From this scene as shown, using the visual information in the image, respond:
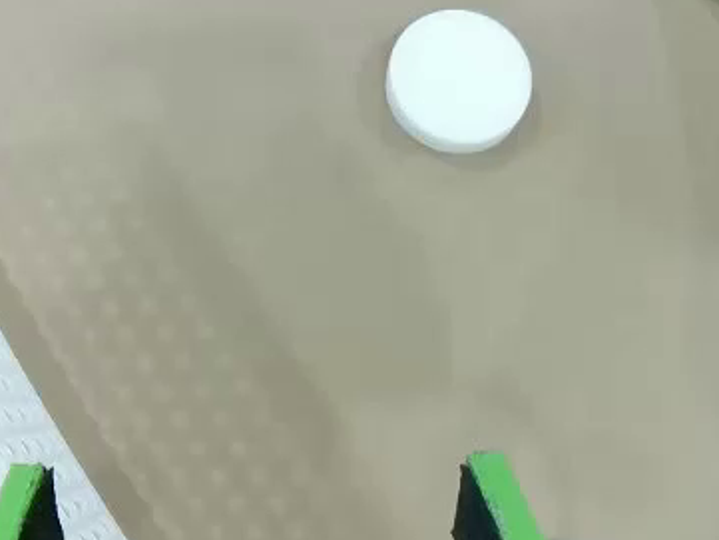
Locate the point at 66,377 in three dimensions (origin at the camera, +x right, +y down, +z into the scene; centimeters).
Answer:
(-10.8, 4.0, 24.9)

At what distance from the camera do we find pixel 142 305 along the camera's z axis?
0.832 feet

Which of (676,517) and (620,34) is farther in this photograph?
(620,34)

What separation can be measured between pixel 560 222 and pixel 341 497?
128 mm

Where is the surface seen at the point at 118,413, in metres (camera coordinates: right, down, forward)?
(-0.087, 0.053, 0.248)

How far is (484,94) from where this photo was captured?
0.26 metres

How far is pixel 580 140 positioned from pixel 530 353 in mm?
84

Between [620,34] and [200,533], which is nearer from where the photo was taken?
[200,533]

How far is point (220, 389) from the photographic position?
0.822ft

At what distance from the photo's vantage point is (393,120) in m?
0.27

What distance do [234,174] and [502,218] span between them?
10.0cm

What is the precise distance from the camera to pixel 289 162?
0.862 ft

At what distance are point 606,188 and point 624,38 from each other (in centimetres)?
6.6

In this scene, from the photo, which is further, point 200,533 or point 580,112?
point 580,112

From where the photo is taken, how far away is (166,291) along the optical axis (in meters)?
0.26

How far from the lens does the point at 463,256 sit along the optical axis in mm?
260

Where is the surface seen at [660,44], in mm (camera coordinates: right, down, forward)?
(128, -93, 275)

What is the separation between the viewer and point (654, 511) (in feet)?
0.82

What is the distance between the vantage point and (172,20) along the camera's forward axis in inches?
10.61

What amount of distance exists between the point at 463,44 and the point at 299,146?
0.236ft

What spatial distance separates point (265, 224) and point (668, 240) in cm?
15.5
